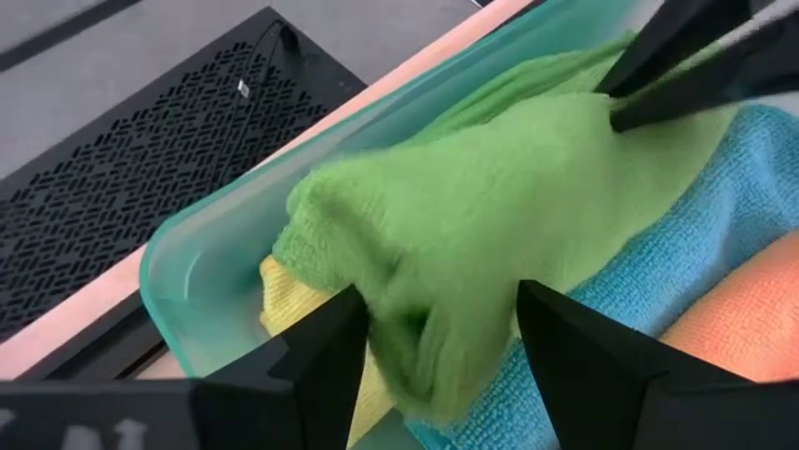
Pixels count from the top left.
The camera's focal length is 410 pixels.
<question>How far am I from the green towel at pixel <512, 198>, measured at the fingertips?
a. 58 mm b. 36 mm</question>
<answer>b</answer>
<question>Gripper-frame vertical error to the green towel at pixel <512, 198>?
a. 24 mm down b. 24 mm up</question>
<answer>b</answer>
